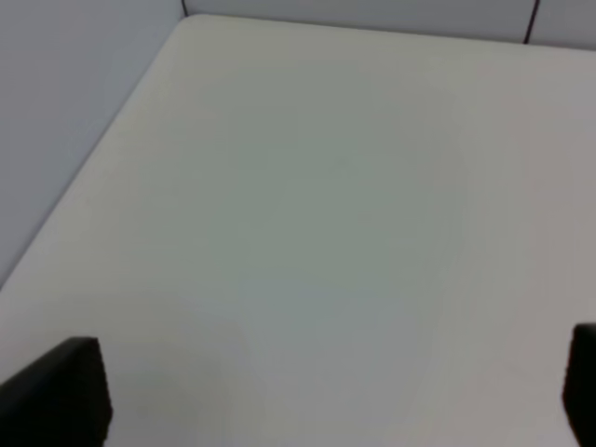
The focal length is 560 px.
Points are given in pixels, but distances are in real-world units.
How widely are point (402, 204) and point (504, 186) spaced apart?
9.1 centimetres

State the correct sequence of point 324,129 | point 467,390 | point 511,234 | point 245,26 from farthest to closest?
1. point 245,26
2. point 324,129
3. point 511,234
4. point 467,390

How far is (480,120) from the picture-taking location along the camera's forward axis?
0.555m

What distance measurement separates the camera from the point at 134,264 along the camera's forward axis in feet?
1.527

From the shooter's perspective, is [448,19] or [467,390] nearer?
[467,390]

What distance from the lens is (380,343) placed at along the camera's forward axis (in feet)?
1.337

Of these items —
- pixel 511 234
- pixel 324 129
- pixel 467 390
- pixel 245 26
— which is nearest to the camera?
pixel 467 390

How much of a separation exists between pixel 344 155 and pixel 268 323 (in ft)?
0.619

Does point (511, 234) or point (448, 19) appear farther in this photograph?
point (448, 19)

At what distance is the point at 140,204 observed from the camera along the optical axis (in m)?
0.508

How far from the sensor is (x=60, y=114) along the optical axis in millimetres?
505

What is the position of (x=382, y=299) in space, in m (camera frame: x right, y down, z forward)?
(0.065, 0.061, 0.431)

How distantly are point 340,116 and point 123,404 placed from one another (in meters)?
0.335

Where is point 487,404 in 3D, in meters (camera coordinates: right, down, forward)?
(0.125, 0.121, 0.375)

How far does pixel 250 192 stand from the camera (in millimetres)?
510

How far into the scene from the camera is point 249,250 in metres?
0.467

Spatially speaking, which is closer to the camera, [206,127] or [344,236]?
[344,236]

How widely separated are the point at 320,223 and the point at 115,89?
0.265 meters

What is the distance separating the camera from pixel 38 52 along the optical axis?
46.8cm

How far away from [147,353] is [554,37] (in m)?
0.519

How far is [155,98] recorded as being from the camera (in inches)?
23.92

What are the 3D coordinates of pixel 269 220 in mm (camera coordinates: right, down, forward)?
(-24, 1, 488)

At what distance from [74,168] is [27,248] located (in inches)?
3.48
